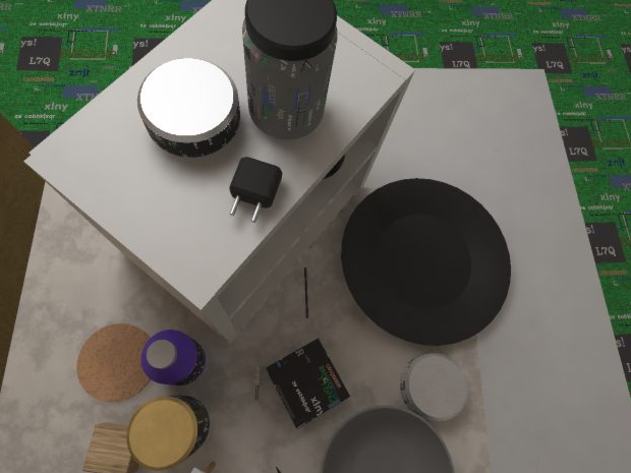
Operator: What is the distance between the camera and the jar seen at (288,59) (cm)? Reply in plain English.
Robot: The jar seen at (288,59) appears at a camera distance of 32.4 centimeters.
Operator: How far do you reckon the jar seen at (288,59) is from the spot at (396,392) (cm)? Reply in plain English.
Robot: The distance separating the jar seen at (288,59) and the spot at (396,392) is roughly 47.6 centimeters.
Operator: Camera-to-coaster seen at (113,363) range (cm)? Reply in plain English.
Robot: The z-distance from the camera to the coaster seen at (113,363) is 61.0 centimeters.
